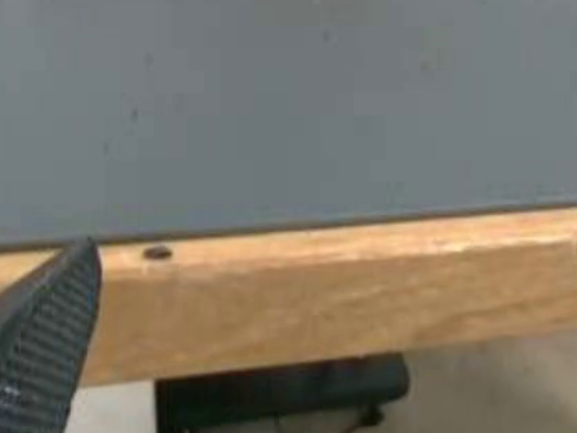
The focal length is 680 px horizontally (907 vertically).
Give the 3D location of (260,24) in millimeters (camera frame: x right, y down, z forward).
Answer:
(-10, -53, 248)

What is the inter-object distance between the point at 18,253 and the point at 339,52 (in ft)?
0.412

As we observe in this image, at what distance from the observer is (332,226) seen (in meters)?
0.154

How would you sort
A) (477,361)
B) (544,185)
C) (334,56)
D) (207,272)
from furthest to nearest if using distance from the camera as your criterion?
1. (477,361)
2. (334,56)
3. (544,185)
4. (207,272)

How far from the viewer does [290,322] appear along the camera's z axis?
15.1 centimetres

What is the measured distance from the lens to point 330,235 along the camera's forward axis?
0.497 feet

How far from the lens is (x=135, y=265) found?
140 millimetres

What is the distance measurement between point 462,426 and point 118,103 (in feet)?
3.788

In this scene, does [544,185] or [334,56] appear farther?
[334,56]

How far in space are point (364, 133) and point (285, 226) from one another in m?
0.045

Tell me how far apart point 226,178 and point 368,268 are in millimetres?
39

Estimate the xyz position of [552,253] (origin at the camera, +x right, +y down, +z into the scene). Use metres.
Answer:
(0.063, 0.006, 0.157)

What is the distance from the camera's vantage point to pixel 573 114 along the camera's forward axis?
0.665 feet

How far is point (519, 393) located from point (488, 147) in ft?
4.036

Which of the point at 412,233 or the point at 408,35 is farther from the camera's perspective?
the point at 408,35

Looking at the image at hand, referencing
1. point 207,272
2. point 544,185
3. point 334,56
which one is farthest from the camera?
point 334,56

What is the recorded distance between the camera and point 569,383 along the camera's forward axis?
1342 millimetres

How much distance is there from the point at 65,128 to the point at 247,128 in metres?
0.047

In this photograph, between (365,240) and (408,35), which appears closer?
(365,240)

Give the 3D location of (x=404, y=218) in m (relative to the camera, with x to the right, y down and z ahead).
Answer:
(0.027, 0.000, 0.157)

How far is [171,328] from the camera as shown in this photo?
0.145 m

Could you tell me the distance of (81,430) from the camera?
3.387ft

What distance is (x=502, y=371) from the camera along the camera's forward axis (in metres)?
1.357
